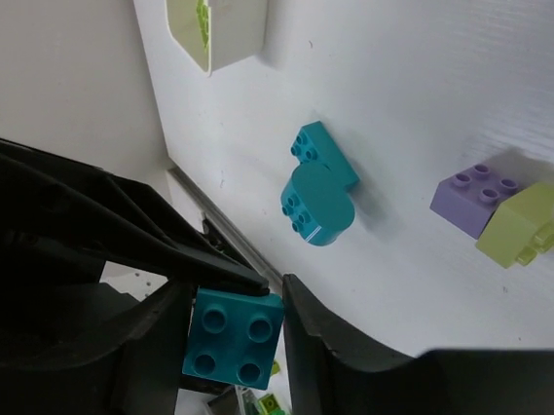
Operator: How wide does the hand have to open to take the purple lego, in meters? Just the number.
Robot: 0.029
Operator: The purple lego — depth, in meters? Just the number.
Robot: 0.196
